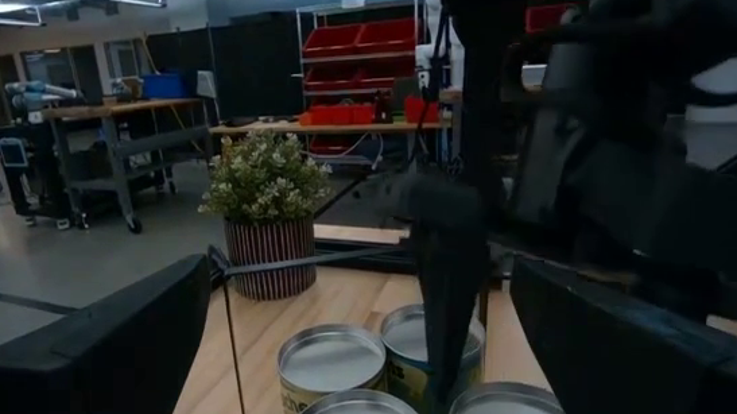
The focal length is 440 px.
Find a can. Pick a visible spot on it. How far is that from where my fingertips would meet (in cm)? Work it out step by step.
Where the fingertips would meet: pixel (372, 281), depth ≈ 11.0 cm
Can: pixel (333, 355), depth ≈ 27.6 cm
Forward = object depth - fingertip depth = 27.6 - 11.0 = 16.6 cm
Right of the fingertips ≈ -0.9 cm
Down from the fingertips ≈ 7.6 cm
Distance = √(forward² + right² + down²) = √(16.6² + (-0.9)² + 7.6²) = 18.3 cm
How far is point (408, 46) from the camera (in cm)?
373.2
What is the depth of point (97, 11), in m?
5.07
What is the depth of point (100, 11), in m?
5.07
